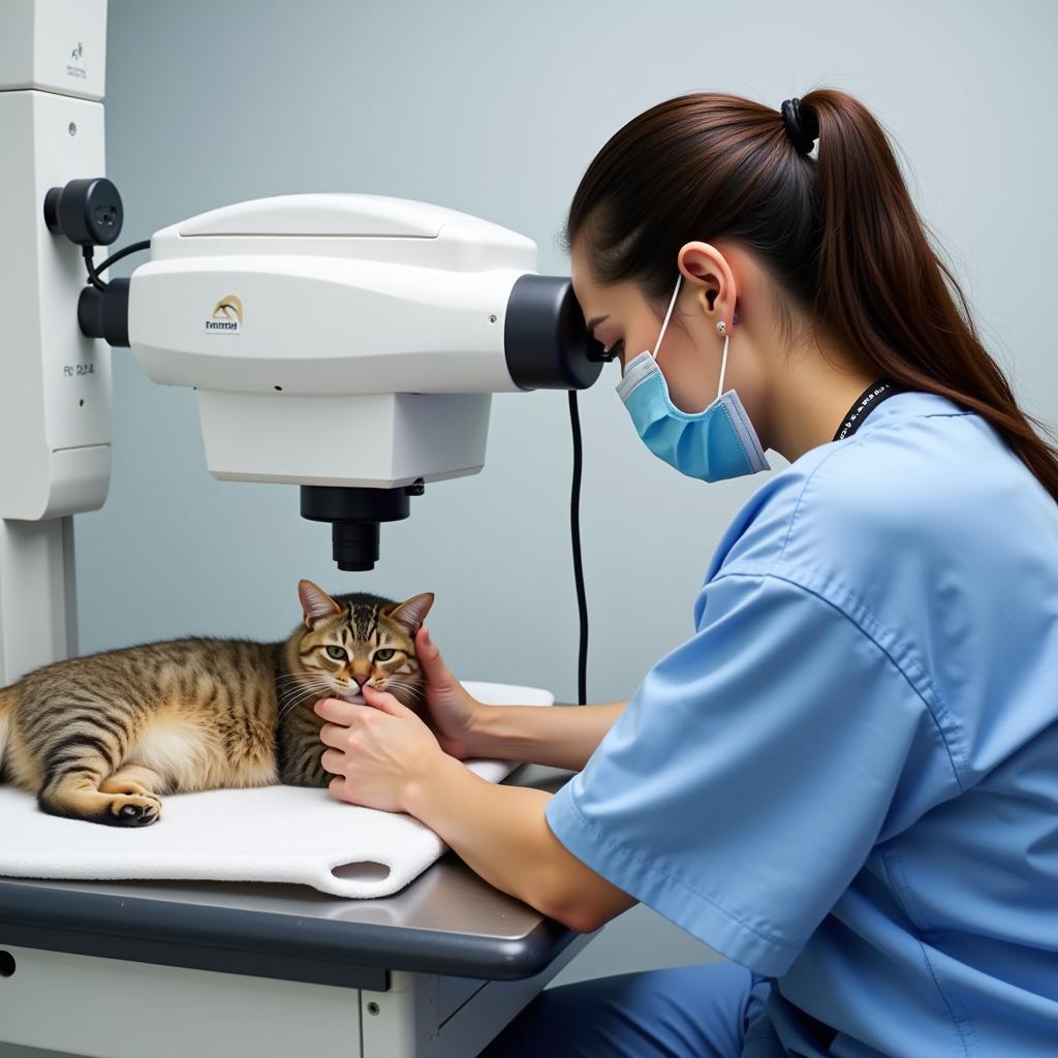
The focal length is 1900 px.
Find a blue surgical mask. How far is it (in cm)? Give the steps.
Pixel: (685, 432)
Endpoints: (629, 362), (756, 472)
Span in the image = sqrt((756 - 629)**2 + (472 - 362)**2) = 168 px
True span ~ 12.0 cm
Depth = focal length * true span / span in the image = 1900 * 12.0 / 168 = 135.7 cm
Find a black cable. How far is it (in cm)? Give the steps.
Pixel: (578, 543)
Endpoints: (573, 390), (584, 705)
Span in the image = sqrt((584 - 573)**2 + (705 - 390)**2) = 315 px
True span ~ 27.3 cm
Depth = focal length * true span / span in the image = 1900 * 27.3 / 315 = 164.7 cm
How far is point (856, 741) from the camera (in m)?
1.12
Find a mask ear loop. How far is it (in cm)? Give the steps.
Pixel: (667, 315)
Endpoints: (654, 358), (681, 272)
Span in the image = sqrt((681 - 654)**2 + (358 - 272)**2) = 90 px
True span ~ 6.2 cm
Depth = focal length * true span / span in the image = 1900 * 6.2 / 90 = 130.9 cm
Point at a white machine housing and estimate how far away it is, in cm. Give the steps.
Pixel: (332, 337)
Endpoints: (128, 320), (502, 349)
Span in the image = sqrt((502 - 128)**2 + (349 - 320)**2) = 375 px
True span ~ 27.2 cm
Depth = focal length * true span / span in the image = 1900 * 27.2 / 375 = 137.8 cm
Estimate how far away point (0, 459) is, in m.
1.54
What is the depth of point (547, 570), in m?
2.22
